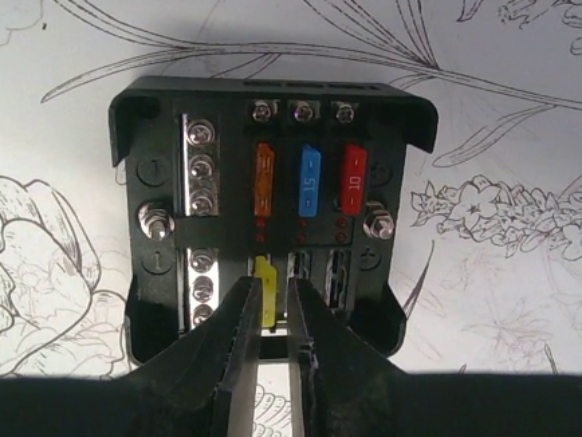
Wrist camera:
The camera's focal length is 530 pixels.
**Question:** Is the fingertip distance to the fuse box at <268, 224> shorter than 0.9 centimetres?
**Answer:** no

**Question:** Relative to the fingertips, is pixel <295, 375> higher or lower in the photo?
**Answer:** lower

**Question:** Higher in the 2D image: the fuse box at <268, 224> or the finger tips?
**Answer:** the fuse box at <268, 224>

